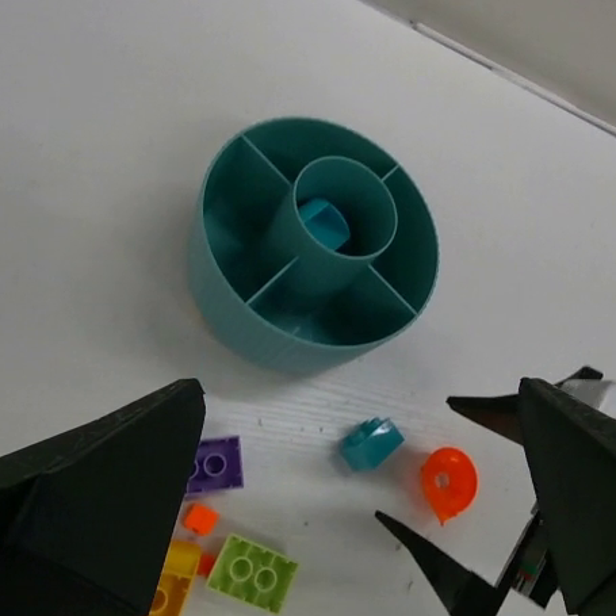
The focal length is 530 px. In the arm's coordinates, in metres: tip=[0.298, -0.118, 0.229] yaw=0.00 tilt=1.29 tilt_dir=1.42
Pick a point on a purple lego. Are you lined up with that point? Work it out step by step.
Purple lego: pixel (218, 454)
Spot straight below the gripper: (217, 467)
Offset right in the picture: about -0.001 m
Offset up in the picture: about 0.007 m
Picture right, in the arm's axes = (cos(yaw), sin(yaw)) = (cos(0.00), sin(0.00)) = (1.000, 0.000)
Picture up, in the arm's axes = (-sin(yaw), cos(yaw)) = (0.000, 1.000)
Move = offset right * picture right + offset up * picture up = -0.001 * (1.000, 0.000) + 0.007 * (0.000, 1.000) = (-0.001, 0.007) m
Goal = tip + move = (0.298, -0.118) + (-0.001, 0.007) = (0.297, -0.111) m
Length of the move = sqrt((-0.001)^2 + 0.007^2) = 0.007 m
Lined up (within 0.02 m)? 0.007 < 0.02, so yes
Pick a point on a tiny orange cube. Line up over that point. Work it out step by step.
Tiny orange cube: pixel (201, 520)
Spot straight below the gripper: (217, 467)
Offset right in the picture: about -0.006 m
Offset up in the picture: about -0.030 m
Picture right, in the arm's axes = (cos(yaw), sin(yaw)) = (cos(0.00), sin(0.00)) = (1.000, 0.000)
Picture up, in the arm's axes = (-sin(yaw), cos(yaw)) = (0.000, 1.000)
Move = offset right * picture right + offset up * picture up = -0.006 * (1.000, 0.000) + (-0.030) * (0.000, 1.000) = (-0.006, -0.030) m
Goal = tip + move = (0.298, -0.118) + (-0.006, -0.030) = (0.292, -0.148) m
Length of the move = sqrt((-0.006)^2 + (-0.030)^2) = 0.031 m
Lined up to begin with (within 0.02 m)? 0.031 >= 0.02, so no
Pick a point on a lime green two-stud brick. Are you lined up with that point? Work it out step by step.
Lime green two-stud brick: pixel (252, 574)
Spot straight below the gripper: (217, 467)
Offset right in the picture: about 0.026 m
Offset up in the picture: about -0.060 m
Picture right, in the arm's axes = (cos(yaw), sin(yaw)) = (cos(0.00), sin(0.00)) = (1.000, 0.000)
Picture up, in the arm's axes = (-sin(yaw), cos(yaw)) = (0.000, 1.000)
Move = offset right * picture right + offset up * picture up = 0.026 * (1.000, 0.000) + (-0.060) * (0.000, 1.000) = (0.026, -0.060) m
Goal = tip + move = (0.298, -0.118) + (0.026, -0.060) = (0.324, -0.178) m
Length of the move = sqrt(0.026^2 + (-0.060)^2) = 0.065 m
Lined up (within 0.02 m)? 0.065 >= 0.02, so no
